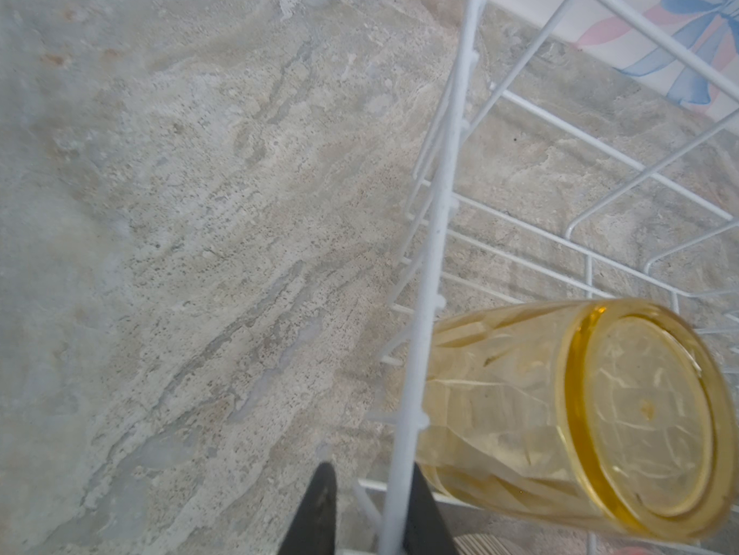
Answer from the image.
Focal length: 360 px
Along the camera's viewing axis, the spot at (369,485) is 7.1 inches out.
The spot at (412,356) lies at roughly 2.7 inches from the camera.
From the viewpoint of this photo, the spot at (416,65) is 10.5 inches away.
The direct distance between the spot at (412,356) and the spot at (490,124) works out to 10.2 inches.
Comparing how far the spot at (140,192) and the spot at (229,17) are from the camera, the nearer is the spot at (140,192).
